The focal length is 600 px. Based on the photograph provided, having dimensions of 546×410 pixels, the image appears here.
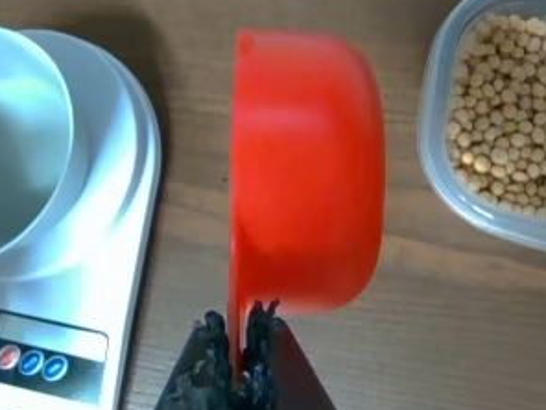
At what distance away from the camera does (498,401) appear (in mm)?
310

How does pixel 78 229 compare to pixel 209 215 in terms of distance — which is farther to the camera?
pixel 209 215

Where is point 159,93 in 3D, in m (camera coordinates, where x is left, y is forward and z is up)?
(0.069, 0.354, 0.068)

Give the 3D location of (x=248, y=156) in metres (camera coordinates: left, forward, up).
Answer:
(0.004, 0.102, 0.008)

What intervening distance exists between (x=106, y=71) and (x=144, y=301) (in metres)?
0.130

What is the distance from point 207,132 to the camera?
0.347 metres

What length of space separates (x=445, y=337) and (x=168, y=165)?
0.175 metres

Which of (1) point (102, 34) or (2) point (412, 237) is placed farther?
(1) point (102, 34)

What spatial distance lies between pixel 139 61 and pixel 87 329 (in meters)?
0.161

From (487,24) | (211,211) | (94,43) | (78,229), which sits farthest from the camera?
(94,43)

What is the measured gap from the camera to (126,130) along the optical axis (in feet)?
1.026

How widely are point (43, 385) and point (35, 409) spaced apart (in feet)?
0.044

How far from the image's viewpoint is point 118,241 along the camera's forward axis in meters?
0.319

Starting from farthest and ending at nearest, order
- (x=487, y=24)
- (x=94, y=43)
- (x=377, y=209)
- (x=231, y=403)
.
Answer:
1. (x=94, y=43)
2. (x=487, y=24)
3. (x=377, y=209)
4. (x=231, y=403)

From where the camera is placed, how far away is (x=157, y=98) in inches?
13.93

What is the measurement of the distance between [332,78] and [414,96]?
0.241 m

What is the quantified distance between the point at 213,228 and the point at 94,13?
15.9 cm

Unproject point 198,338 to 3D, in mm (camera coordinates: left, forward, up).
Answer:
(12, 93, -20)

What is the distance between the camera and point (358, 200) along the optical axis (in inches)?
4.11

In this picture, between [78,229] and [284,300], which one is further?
[78,229]

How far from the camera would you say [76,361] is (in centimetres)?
31.6

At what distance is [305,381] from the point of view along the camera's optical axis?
0.250 ft

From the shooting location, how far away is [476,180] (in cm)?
26.7
